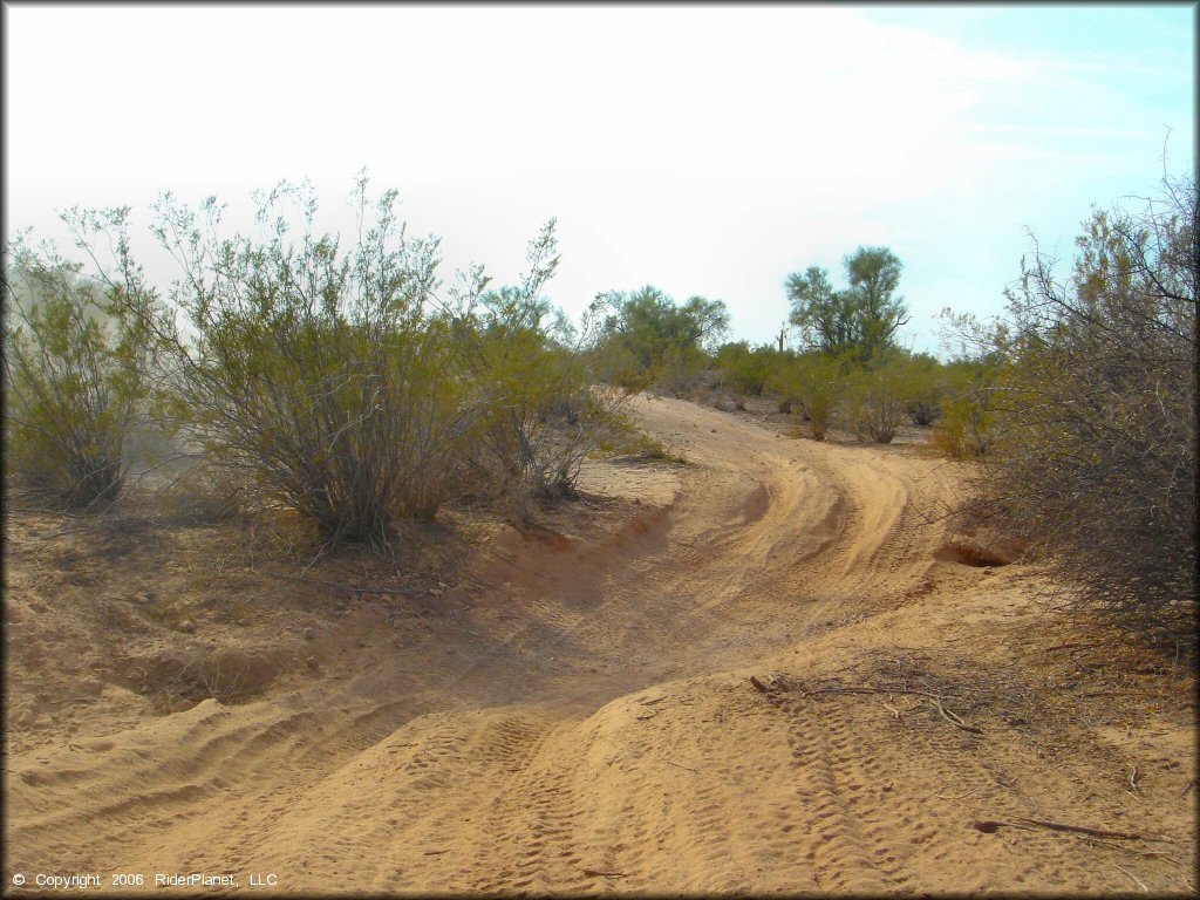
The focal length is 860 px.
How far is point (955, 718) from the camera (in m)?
4.887
